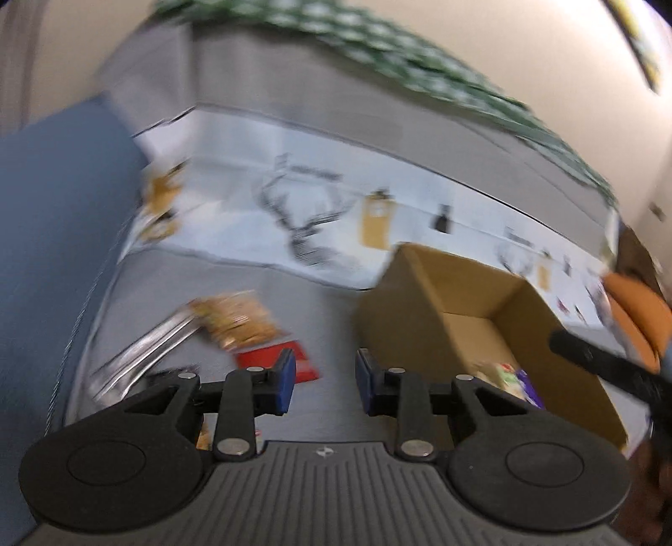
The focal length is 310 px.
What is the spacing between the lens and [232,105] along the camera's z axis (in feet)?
1.46

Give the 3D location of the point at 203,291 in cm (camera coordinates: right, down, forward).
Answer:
(-15.1, 1.3, 36.1)

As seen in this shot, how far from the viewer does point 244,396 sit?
0.08 meters

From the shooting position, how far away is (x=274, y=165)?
52.0cm

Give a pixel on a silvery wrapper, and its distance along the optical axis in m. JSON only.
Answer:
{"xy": [143, 356], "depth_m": 0.264}

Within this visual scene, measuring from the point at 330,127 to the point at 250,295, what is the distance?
0.37 metres

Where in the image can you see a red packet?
(272, 361)

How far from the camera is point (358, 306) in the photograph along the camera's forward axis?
43.8 centimetres

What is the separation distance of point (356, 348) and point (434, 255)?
0.521 feet

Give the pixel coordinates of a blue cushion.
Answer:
[51, 260]

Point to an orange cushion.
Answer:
[638, 310]

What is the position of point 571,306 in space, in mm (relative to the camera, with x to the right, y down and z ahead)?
(867, 90, 853)

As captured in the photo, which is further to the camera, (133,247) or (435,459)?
(133,247)

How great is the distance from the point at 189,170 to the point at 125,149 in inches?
6.67

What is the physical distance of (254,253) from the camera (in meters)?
0.45

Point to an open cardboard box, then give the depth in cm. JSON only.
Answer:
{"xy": [470, 319], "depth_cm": 50.1}

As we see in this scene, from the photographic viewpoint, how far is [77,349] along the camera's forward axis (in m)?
0.22

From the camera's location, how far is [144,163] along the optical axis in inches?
14.06

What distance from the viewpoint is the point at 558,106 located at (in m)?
0.68

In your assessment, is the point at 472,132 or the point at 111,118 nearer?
the point at 111,118

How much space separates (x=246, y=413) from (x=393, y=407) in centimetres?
5.0

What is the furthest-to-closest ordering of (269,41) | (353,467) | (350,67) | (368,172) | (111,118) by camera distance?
1. (368,172)
2. (350,67)
3. (269,41)
4. (111,118)
5. (353,467)
